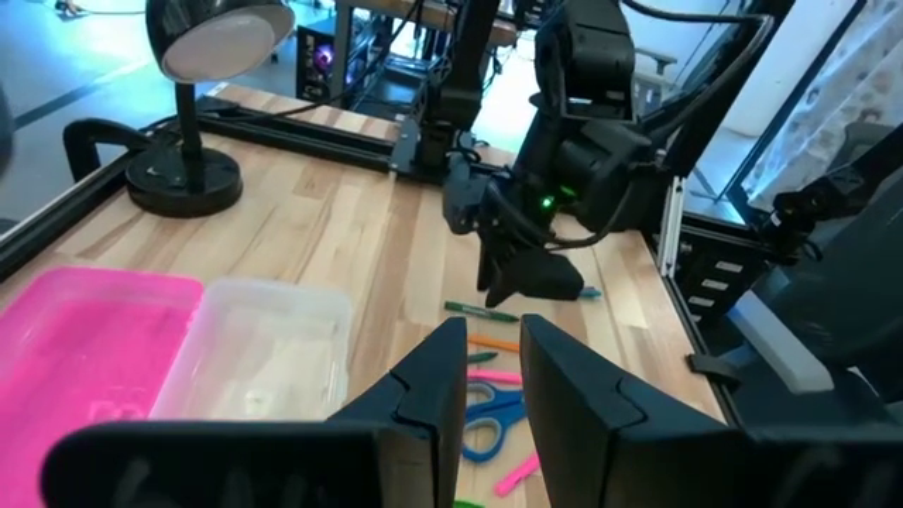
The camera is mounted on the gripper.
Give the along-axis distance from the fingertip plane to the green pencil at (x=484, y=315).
That'd be 14.6 inches.
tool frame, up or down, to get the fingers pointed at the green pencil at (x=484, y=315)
Move the gripper down.
